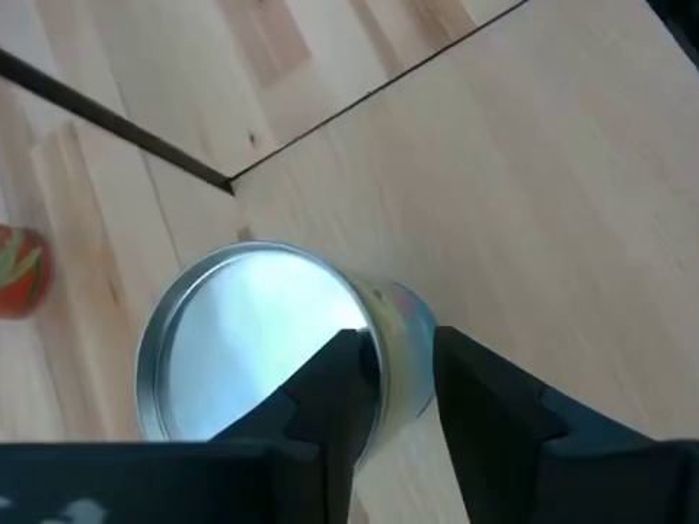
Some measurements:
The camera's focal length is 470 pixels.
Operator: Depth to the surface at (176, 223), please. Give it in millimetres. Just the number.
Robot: 299
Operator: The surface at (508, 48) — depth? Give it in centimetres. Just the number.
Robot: 20.1
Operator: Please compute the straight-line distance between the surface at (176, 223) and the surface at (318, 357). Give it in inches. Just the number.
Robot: 9.4
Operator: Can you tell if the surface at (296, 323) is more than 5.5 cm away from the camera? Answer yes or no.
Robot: yes
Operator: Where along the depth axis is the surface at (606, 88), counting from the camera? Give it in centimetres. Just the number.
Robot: 18.5
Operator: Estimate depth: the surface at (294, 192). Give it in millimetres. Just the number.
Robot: 225
